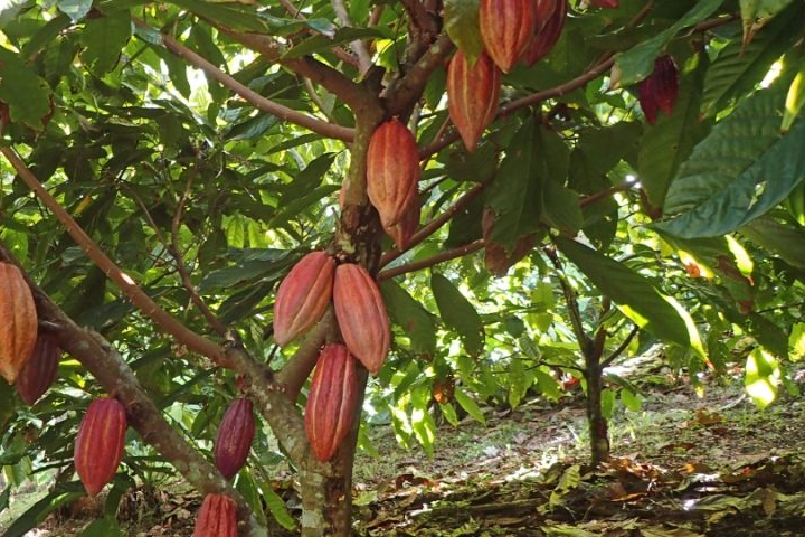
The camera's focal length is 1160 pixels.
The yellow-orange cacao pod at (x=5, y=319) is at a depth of 1.582 m.
